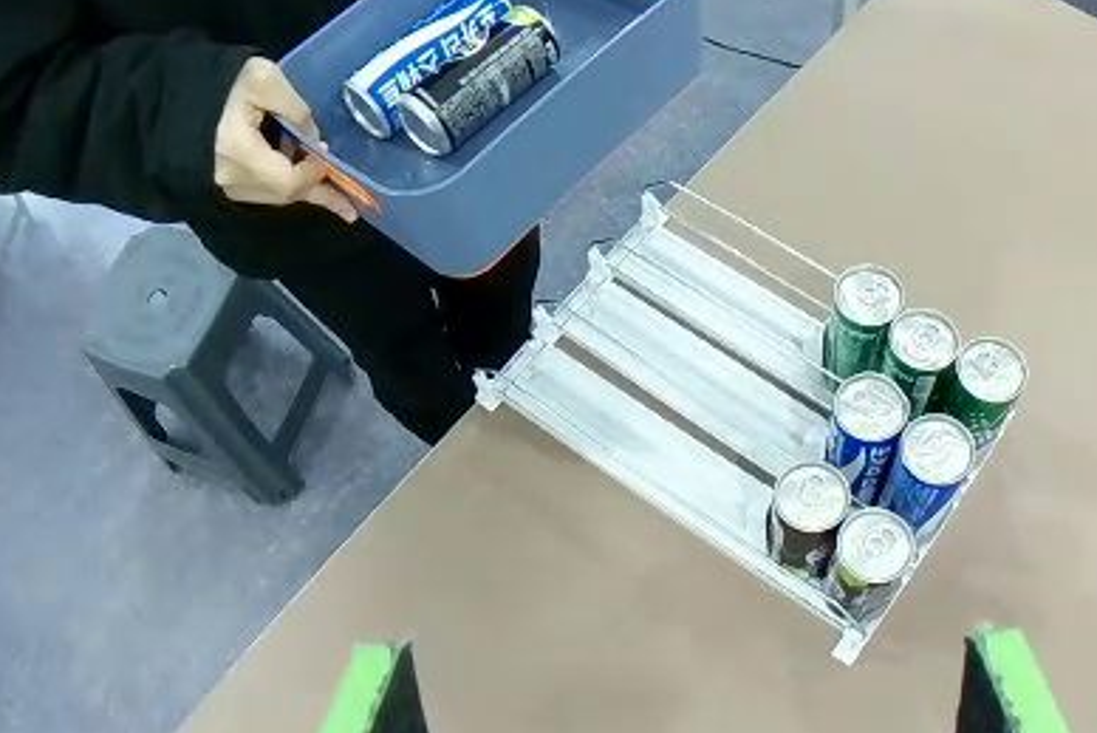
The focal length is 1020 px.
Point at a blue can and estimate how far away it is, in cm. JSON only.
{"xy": [931, 471], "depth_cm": 66.2}
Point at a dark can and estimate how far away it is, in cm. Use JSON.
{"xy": [459, 103], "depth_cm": 65.8}
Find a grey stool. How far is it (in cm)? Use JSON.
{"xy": [171, 324], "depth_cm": 146.0}
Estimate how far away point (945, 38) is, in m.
1.048
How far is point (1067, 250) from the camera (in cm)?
90.9
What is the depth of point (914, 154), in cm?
96.9
